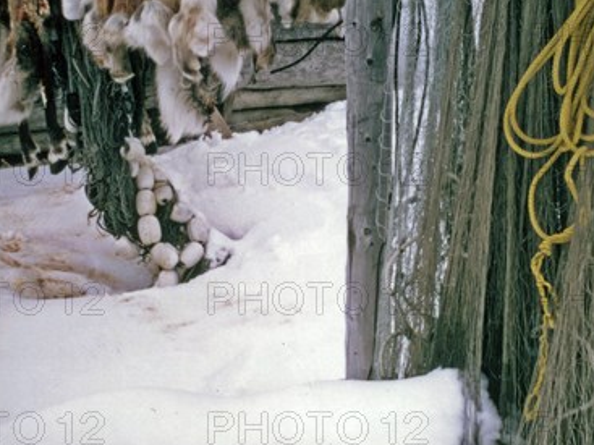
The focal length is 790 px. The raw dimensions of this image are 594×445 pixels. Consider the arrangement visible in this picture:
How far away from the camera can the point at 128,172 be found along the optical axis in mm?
3104

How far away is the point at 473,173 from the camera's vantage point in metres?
1.38

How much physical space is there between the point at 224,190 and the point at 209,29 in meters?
2.05

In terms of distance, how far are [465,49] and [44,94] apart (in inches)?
65.5

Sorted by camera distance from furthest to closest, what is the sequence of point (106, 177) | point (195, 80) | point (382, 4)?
point (106, 177)
point (195, 80)
point (382, 4)

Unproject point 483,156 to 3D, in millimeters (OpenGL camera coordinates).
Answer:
(322, 115, -1353)

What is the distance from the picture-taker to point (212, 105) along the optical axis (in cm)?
225

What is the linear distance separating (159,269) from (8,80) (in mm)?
1065

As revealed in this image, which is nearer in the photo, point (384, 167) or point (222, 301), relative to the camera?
point (384, 167)

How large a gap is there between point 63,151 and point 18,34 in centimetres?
48

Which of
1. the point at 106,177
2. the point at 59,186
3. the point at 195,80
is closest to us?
the point at 195,80

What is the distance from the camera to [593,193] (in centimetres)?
127

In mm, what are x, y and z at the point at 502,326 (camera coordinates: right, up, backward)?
(380, -192, -1445)

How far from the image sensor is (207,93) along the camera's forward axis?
87.3 inches

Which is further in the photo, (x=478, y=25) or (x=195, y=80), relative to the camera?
(x=195, y=80)

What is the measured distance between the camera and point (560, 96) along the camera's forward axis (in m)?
1.28

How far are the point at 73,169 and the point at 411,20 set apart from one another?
2.10m

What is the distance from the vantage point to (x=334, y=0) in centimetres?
245

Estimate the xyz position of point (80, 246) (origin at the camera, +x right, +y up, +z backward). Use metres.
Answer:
(-0.96, -0.11, -3.62)

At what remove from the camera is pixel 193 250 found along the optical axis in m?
3.34

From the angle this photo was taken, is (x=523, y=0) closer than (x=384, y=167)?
Yes

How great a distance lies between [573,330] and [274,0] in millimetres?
1358

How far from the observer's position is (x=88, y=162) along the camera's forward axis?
295 cm
